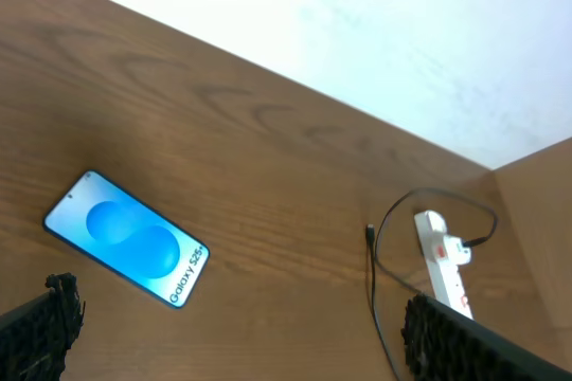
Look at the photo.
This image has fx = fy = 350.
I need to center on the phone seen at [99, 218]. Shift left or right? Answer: left
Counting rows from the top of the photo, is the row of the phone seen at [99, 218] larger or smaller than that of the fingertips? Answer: Smaller.
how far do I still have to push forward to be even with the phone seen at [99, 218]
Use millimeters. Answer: Approximately 218 millimeters.
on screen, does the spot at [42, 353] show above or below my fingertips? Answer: Below.
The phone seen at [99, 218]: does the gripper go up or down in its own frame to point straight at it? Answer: Down.
